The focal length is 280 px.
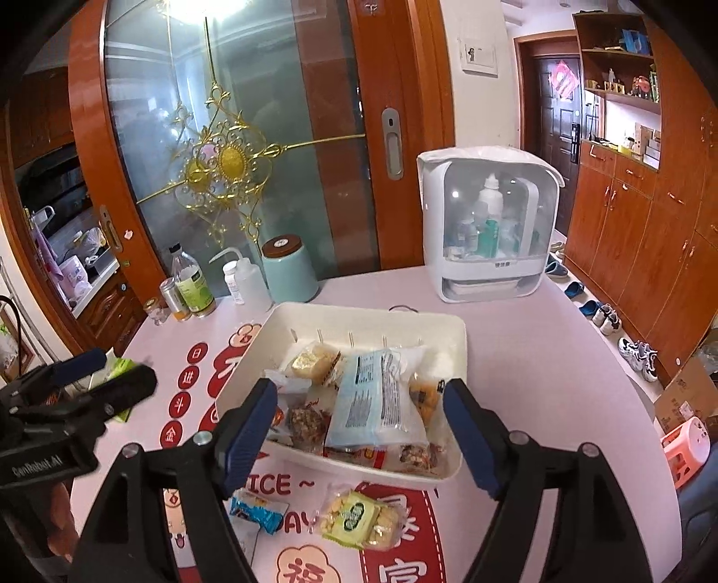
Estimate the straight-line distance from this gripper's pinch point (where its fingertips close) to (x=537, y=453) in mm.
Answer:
86

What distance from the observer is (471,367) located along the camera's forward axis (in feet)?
1.384

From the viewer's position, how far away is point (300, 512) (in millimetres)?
274

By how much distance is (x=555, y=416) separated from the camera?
31.9 centimetres

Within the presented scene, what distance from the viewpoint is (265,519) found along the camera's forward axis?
25.2cm

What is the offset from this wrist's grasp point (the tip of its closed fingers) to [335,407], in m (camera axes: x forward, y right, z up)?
(0.220, -0.034, -0.096)

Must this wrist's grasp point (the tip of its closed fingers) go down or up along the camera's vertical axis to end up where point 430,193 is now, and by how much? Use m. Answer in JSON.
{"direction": "up", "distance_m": 0.237}

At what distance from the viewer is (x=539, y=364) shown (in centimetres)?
39.7

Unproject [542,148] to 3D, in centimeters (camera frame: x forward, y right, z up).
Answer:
(211.9, 199.4, 175.1)

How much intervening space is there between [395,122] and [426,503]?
2.141 ft

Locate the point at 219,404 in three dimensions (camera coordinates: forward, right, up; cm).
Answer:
(32.5, -19.2, -13.0)

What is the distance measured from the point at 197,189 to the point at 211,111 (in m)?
0.193

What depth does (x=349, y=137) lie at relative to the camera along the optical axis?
0.499 m

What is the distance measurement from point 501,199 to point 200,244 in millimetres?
709

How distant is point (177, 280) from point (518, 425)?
0.747 metres

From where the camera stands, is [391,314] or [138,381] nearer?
[138,381]

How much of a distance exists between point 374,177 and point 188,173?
0.441 metres

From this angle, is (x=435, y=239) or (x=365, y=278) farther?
(x=365, y=278)

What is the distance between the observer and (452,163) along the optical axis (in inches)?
15.00

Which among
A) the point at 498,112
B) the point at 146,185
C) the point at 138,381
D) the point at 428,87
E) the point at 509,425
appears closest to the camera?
the point at 138,381

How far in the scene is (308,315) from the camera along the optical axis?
0.470m

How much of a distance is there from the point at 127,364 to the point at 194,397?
0.192 m

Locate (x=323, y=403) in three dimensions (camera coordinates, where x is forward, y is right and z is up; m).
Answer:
(0.385, -0.053, -0.139)

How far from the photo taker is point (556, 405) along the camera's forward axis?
33.2 cm

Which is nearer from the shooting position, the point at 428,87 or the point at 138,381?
the point at 138,381

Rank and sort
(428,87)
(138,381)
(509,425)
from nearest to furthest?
(138,381) < (509,425) < (428,87)

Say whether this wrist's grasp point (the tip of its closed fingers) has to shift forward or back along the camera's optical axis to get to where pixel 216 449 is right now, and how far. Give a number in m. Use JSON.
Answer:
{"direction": "back", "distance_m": 0.060}
